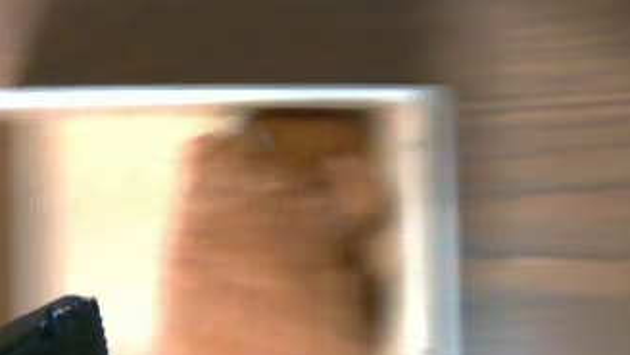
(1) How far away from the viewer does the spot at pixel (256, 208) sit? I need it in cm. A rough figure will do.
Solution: 21 centimeters
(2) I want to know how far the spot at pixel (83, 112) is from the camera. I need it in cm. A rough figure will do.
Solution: 29 centimeters
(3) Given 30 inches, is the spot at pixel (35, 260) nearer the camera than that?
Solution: yes
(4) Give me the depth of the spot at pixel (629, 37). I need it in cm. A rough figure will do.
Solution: 26 centimeters
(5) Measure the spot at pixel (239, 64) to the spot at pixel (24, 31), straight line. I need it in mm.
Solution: 100 millimeters
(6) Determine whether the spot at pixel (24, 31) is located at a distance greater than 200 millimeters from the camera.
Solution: yes
